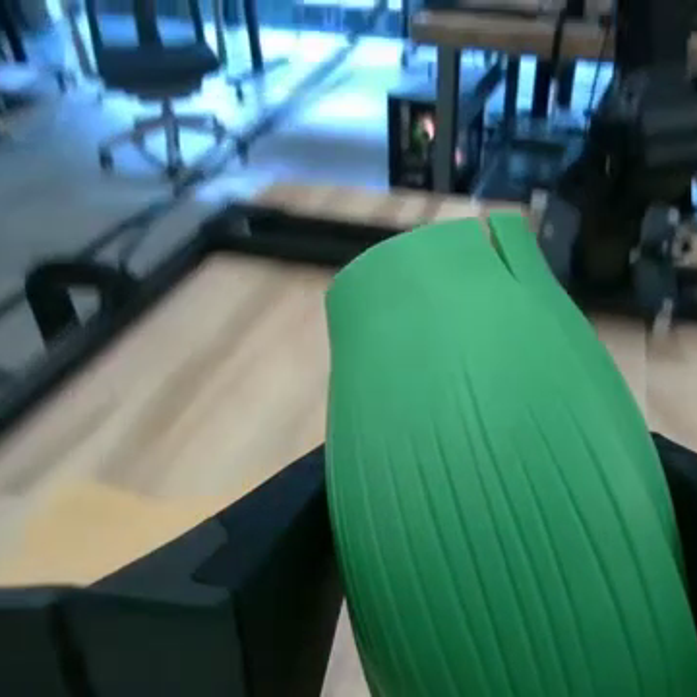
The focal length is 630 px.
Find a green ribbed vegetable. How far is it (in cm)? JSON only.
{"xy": [502, 512], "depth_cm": 7.0}
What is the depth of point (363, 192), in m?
0.729
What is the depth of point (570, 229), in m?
0.579
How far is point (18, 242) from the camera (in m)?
2.468
